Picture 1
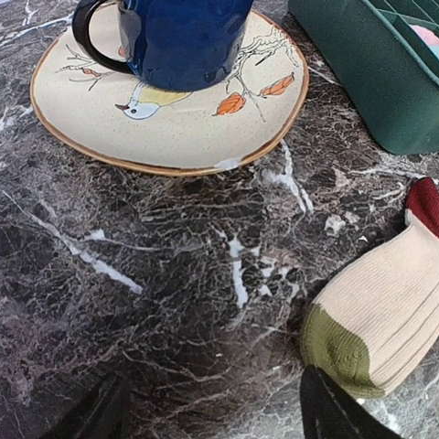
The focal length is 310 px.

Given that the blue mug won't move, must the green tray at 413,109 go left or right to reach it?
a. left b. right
a
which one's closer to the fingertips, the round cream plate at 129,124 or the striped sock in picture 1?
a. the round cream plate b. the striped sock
b
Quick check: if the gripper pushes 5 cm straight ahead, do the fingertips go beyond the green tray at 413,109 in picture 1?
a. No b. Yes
a
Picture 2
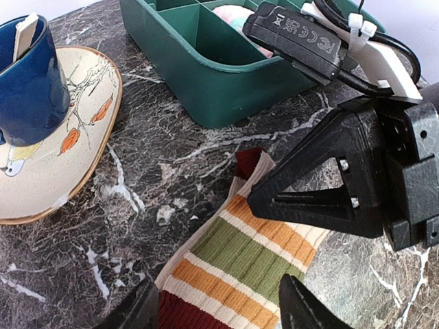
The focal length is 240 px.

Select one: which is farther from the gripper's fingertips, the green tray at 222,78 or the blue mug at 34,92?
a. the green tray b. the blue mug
b
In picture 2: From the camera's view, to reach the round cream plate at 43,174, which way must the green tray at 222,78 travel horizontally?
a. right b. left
b
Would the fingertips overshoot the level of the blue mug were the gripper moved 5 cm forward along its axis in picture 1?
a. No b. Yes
a
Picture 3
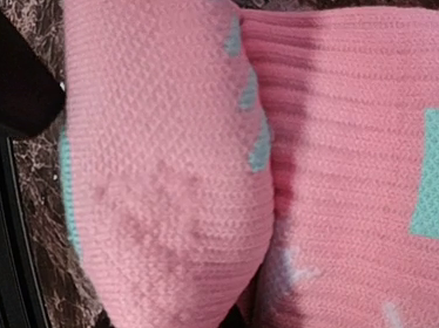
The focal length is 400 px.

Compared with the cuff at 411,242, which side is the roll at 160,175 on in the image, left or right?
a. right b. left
b
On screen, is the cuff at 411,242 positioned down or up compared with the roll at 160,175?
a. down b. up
a
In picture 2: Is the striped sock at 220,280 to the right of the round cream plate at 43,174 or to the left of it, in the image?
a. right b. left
a
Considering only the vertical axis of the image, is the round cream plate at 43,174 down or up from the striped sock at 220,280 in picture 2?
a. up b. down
a
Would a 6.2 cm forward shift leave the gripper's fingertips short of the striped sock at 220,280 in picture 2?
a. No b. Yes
a
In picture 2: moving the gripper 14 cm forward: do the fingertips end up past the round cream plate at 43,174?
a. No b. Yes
b
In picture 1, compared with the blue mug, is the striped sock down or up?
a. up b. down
b
